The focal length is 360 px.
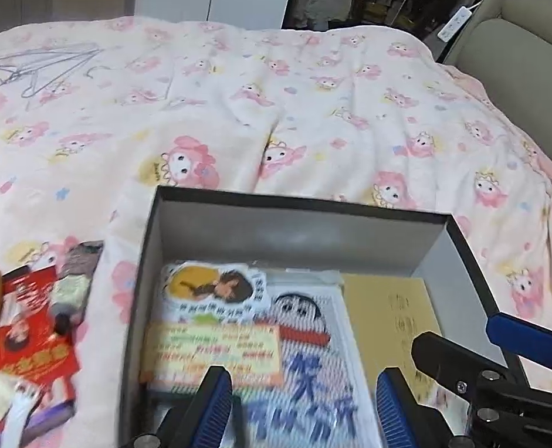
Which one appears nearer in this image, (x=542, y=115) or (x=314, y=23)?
(x=542, y=115)

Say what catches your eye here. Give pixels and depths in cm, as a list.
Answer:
- brown envelope (391,312): 34.8 cm
- tube (68,292): 28.1 cm
- red packet (27,348): 24.8 cm
- cartoon packet (309,359): 27.0 cm
- orange card (215,350): 26.4 cm
- dark box (303,236): 35.5 cm

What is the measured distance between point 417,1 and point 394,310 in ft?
6.439

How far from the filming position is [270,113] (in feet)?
1.987

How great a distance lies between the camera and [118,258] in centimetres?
32.7

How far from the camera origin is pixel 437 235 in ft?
1.216

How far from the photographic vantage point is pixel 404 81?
822mm

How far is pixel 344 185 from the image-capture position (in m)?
0.491

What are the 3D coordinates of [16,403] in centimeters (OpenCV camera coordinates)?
(-21.0, 12.8, 20.3)

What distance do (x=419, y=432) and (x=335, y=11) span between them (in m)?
2.032

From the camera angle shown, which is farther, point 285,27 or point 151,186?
point 285,27

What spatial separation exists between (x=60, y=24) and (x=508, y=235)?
1.306 metres

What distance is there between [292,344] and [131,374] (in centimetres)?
13.3

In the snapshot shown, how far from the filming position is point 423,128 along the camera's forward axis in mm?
657

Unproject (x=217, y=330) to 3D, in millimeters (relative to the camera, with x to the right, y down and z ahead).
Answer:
(-48, 84, 278)

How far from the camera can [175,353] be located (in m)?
0.256

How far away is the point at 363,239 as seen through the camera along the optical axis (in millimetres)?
364

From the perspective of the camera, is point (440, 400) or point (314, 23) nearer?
point (440, 400)
